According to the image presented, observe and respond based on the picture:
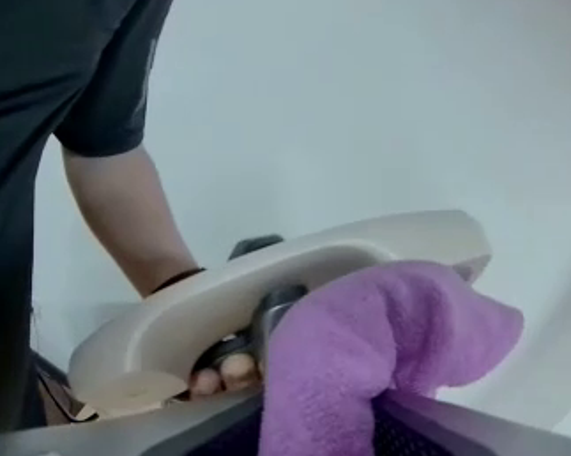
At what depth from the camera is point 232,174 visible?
0.661 meters

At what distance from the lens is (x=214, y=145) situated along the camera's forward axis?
25.55 inches

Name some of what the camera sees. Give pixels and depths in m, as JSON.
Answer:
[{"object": "handset", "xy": [289, 276], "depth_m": 0.111}, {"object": "cloth", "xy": [333, 396], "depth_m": 0.072}]

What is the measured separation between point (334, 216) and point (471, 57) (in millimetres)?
567

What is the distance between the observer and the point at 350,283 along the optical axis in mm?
95

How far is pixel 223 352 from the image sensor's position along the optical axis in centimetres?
13.0

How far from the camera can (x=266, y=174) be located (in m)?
0.656

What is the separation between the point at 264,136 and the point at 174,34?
36.0cm

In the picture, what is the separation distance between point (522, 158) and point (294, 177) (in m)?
0.656

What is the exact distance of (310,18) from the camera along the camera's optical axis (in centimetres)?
57.2

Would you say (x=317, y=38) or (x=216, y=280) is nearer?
(x=216, y=280)

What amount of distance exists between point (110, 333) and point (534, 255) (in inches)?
40.80

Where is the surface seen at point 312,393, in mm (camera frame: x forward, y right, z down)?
(72, 7, 50)

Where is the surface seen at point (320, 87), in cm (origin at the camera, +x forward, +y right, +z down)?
(60.7, 7.6, -33.7)

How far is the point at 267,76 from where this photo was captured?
610 mm

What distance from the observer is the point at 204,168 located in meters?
0.661

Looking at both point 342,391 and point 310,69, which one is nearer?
point 342,391

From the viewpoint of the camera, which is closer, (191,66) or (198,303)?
(198,303)
